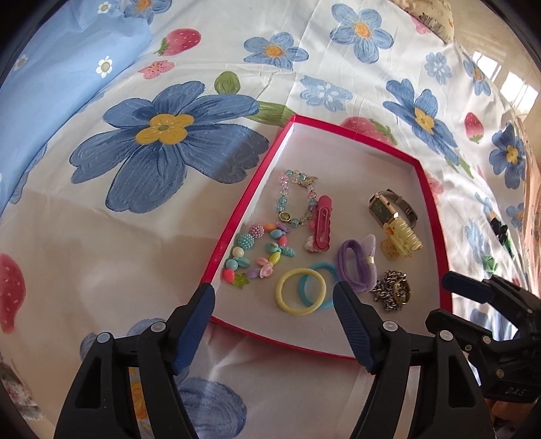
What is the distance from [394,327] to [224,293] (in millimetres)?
120

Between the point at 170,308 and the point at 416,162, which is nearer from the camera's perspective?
the point at 170,308

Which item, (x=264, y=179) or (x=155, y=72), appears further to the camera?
(x=155, y=72)

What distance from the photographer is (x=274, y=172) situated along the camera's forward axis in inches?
9.00

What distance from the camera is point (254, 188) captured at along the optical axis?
19.2 centimetres

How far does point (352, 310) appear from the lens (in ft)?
0.297

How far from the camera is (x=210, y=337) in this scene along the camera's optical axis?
4.76 inches

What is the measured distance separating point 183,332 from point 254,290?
8.7cm

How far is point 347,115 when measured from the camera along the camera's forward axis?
1.096 ft

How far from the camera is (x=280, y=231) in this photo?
182 millimetres

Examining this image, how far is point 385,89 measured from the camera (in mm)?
392

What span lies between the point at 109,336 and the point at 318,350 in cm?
13.6

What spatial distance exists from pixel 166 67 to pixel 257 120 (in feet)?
0.918

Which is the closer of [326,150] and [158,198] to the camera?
[158,198]

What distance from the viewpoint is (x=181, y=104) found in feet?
0.850

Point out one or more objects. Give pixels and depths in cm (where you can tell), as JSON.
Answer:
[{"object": "pastel bead bracelet", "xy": [256, 253]}, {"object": "metal chain", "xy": [388, 292]}, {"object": "clear bead bracelet", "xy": [294, 196]}, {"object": "shallow red box", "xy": [433, 217], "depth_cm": 19.9}, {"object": "bed sheet", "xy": [168, 209], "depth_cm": 17.3}, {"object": "purple bow tie", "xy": [358, 263]}]

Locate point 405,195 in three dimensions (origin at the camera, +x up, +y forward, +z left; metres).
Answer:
(0.050, 0.244, -0.182)

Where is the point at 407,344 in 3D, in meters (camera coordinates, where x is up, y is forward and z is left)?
(-0.044, 0.060, -0.052)
